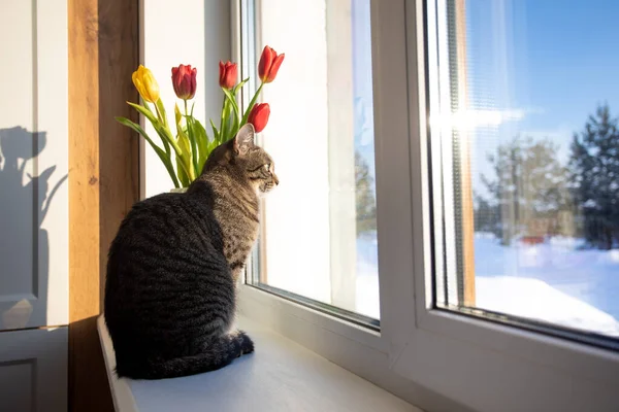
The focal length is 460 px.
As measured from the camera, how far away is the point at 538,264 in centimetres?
44

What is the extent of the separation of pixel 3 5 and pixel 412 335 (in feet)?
4.97

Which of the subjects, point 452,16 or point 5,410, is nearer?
point 452,16

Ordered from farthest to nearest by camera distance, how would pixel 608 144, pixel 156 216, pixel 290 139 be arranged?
pixel 290 139
pixel 156 216
pixel 608 144

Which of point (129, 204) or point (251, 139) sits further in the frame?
point (129, 204)

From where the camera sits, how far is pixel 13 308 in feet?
4.42

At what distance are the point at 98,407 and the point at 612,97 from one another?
63.1 inches

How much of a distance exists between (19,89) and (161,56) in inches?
17.0

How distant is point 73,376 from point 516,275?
1.44 metres

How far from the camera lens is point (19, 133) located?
1375 mm

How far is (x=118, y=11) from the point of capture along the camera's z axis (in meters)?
1.55

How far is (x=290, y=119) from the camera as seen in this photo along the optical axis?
1325 millimetres

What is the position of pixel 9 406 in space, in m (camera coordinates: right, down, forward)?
(-0.88, 0.59, 1.34)

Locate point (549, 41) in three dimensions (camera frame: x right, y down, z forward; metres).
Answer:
(0.22, -0.15, 0.42)

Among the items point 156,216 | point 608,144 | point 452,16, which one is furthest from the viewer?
point 156,216

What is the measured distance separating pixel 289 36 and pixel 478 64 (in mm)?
910

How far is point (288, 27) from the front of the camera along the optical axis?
1335 millimetres

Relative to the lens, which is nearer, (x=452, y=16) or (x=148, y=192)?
(x=452, y=16)

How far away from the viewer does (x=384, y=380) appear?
2.12 ft

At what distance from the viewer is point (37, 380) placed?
1373 millimetres

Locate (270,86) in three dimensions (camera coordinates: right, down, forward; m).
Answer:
(-0.12, -0.37, 1.41)

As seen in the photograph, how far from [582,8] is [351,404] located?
0.51m

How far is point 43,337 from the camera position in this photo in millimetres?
1374
